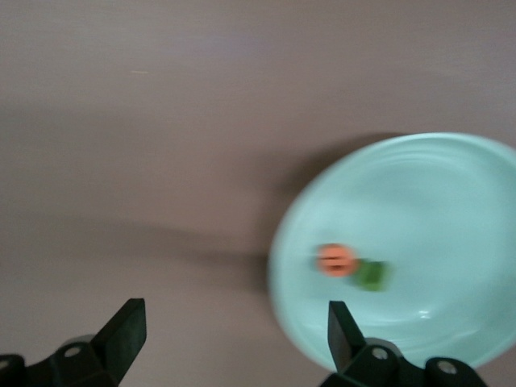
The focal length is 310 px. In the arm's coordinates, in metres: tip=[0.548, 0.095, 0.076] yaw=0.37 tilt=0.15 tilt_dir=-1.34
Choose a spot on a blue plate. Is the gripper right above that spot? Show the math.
Blue plate: pixel (423, 203)
Going straight down, the gripper lands at: (247, 243)
Error right in the picture ~ 0.130 m
Error up in the picture ~ 0.033 m
Picture right, in the arm's axes = (cos(yaw), sin(yaw)) = (cos(0.37), sin(0.37)) = (0.932, 0.362)
Picture up, in the arm's axes = (-sin(yaw), cos(yaw)) = (-0.362, 0.932)
Move = error right * picture right + error up * picture up = 0.130 * (0.932, 0.362) + 0.033 * (-0.362, 0.932) = (0.109, 0.078) m
Target = tip + move = (0.548, 0.095) + (0.109, 0.078) = (0.657, 0.173) m
Length of the move = sqrt(0.109**2 + 0.078**2) = 0.134 m
Lined up (within 0.02 m)? 0.134 >= 0.02, so no
